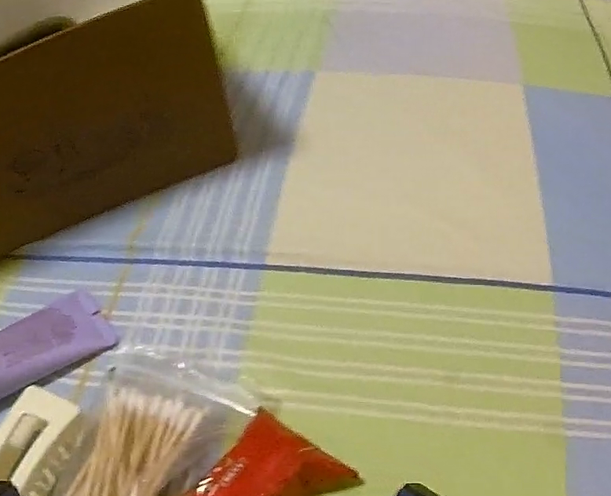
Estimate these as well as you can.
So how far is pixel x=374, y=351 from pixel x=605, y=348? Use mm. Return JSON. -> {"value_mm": 115}
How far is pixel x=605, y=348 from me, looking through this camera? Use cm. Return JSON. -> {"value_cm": 25.4}
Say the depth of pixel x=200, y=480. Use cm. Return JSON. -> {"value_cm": 21.8}
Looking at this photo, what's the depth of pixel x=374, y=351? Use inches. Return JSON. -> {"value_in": 10.3}
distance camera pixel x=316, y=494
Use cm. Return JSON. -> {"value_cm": 22.0}
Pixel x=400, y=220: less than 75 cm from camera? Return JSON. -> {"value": true}
